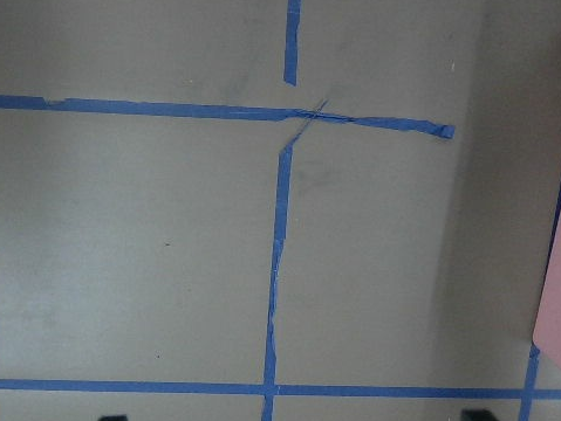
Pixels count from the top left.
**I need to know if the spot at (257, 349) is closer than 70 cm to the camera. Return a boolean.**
True

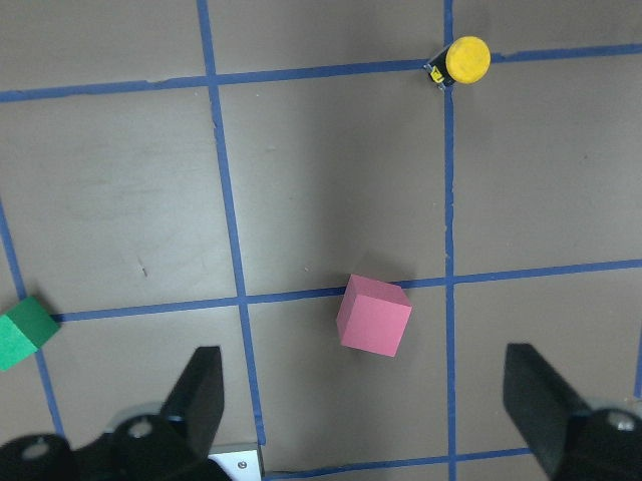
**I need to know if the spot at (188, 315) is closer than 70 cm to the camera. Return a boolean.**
True

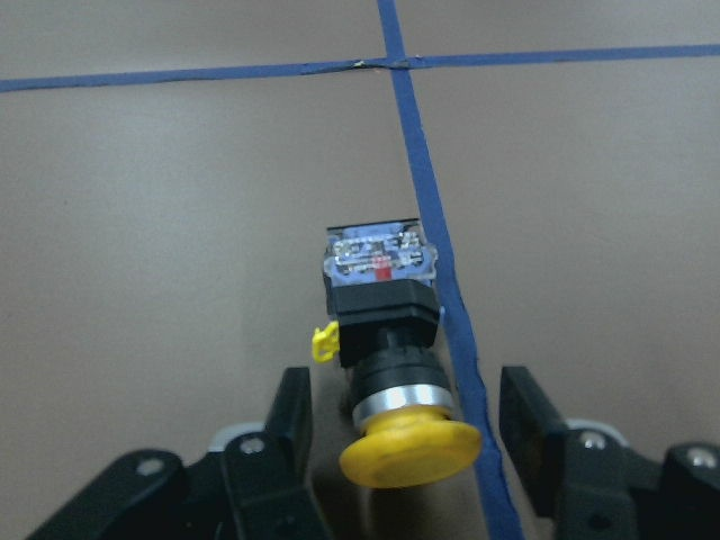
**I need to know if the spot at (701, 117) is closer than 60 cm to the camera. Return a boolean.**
True

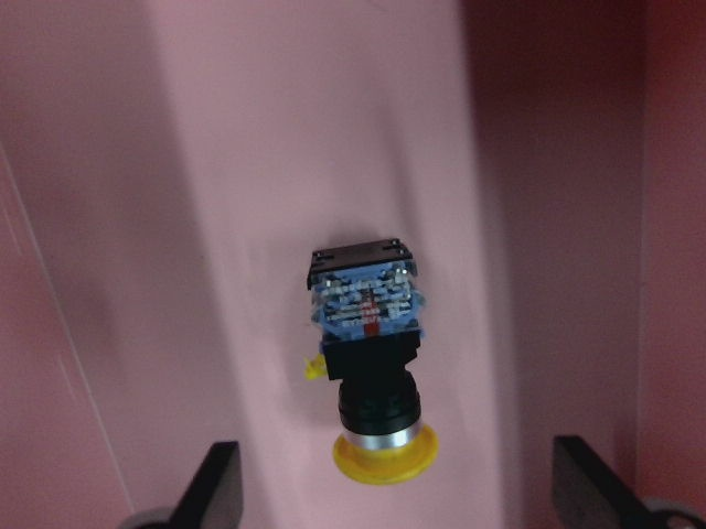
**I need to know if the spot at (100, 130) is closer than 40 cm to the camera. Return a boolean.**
True

